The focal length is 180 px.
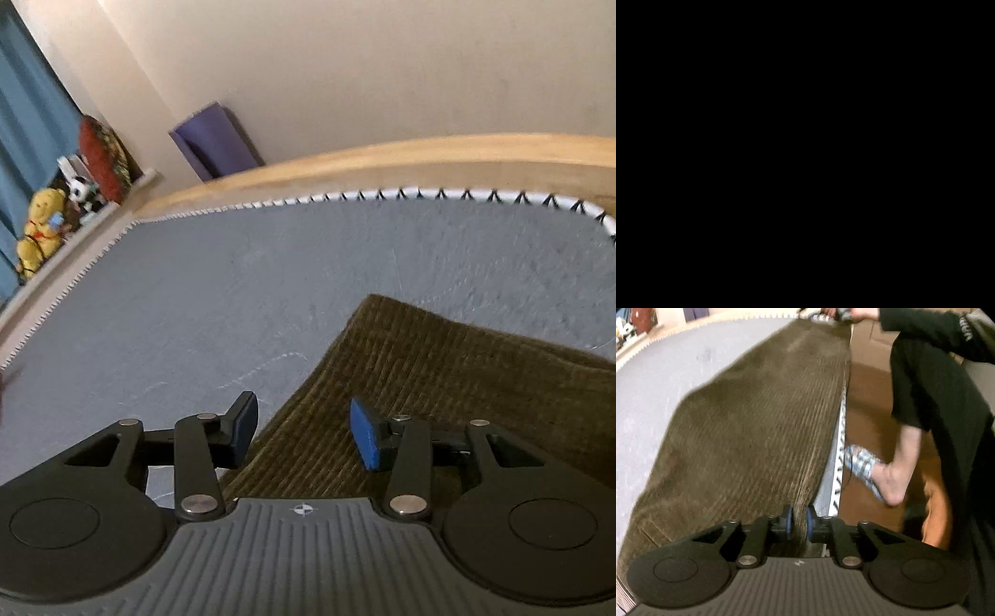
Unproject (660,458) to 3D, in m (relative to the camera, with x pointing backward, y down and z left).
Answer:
(-0.192, -0.012, 0.202)

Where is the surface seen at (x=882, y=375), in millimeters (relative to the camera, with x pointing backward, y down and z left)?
(-1160, -730, -651)

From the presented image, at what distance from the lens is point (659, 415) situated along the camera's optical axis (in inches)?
10.07

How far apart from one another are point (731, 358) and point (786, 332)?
23.4cm

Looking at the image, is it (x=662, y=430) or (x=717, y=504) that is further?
(x=662, y=430)

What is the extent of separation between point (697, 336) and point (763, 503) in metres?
0.88

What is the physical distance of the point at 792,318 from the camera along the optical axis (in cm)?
58.9

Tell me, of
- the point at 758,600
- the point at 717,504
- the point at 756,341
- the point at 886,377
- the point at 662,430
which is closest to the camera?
the point at 758,600

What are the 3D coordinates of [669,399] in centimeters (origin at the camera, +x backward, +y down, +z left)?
(-28.4, -15.1, 29.3)

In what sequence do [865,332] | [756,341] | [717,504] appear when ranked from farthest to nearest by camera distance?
[865,332], [756,341], [717,504]

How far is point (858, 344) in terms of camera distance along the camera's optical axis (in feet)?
3.31

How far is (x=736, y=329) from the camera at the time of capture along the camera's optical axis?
52.3 centimetres

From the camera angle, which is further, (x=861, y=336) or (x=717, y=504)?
(x=861, y=336)

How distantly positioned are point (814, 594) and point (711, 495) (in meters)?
0.17

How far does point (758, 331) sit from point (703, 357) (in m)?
0.23

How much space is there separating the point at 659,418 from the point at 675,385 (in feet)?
0.41

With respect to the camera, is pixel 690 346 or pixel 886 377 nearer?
pixel 690 346

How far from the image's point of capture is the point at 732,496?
0.587 ft

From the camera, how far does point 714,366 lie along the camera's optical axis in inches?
13.76

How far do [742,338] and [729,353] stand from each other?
124 millimetres

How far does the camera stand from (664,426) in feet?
0.79

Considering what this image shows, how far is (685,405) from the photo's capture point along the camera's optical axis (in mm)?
226

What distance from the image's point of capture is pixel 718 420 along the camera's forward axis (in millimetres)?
230
